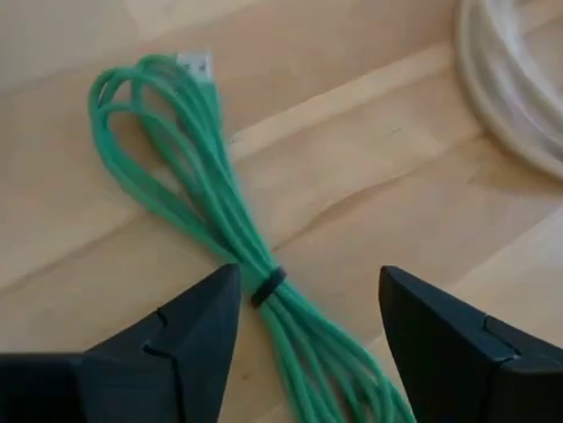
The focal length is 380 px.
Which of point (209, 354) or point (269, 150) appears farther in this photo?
point (269, 150)

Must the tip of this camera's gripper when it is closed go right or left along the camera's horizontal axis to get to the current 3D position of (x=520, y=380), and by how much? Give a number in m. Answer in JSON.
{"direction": "right", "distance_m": 0.026}

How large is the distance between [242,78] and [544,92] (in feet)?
0.456

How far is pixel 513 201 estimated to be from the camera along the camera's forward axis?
0.176 meters

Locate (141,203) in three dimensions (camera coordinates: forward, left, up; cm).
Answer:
(13.4, 5.0, 0.3)

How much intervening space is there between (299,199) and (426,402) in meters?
0.087

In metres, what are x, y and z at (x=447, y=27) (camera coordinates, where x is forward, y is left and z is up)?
(0.186, -0.081, 0.089)

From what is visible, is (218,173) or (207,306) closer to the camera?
(207,306)

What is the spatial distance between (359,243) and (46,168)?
11.9 cm

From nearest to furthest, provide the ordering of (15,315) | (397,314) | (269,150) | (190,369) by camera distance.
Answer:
1. (190,369)
2. (397,314)
3. (15,315)
4. (269,150)

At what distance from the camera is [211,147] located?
0.450ft

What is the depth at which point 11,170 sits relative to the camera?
0.413 feet

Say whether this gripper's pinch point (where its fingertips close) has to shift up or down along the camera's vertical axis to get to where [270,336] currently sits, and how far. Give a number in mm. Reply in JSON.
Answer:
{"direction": "down", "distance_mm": 25}

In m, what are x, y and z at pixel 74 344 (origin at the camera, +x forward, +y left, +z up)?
(0.121, 0.068, -0.044)

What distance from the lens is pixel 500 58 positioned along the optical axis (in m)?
0.182

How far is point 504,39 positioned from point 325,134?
102 millimetres

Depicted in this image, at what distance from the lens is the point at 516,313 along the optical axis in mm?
165

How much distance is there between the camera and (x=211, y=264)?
5.43 inches

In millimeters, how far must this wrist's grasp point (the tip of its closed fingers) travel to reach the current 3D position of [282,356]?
41

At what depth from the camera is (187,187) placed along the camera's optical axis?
13.8 centimetres

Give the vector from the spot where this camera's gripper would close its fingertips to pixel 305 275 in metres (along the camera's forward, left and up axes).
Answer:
(0.036, -0.001, -0.004)

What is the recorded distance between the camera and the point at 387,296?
0.099 meters

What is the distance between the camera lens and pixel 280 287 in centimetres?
13.5

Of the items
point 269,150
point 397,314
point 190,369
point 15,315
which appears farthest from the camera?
point 269,150

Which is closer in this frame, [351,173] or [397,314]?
[397,314]

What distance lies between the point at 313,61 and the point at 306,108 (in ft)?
0.073

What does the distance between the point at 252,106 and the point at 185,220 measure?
0.176 feet
